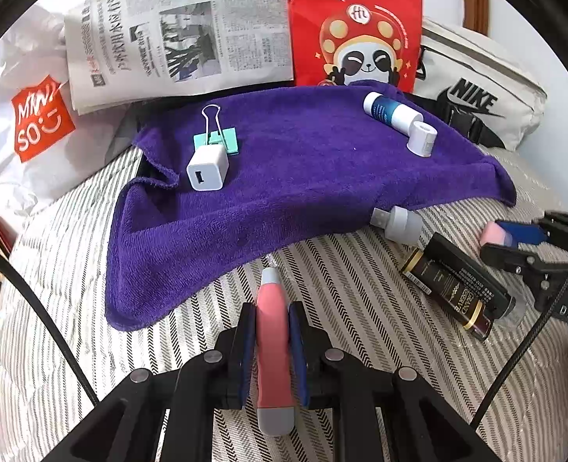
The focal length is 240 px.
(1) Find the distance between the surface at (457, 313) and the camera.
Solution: The camera is 109 mm from the surface at (457, 313).
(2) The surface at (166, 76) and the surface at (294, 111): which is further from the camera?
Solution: The surface at (294, 111) is the more distant one.
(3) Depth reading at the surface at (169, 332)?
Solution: 115 mm or so.
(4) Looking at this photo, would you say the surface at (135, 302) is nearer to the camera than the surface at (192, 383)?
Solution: nope
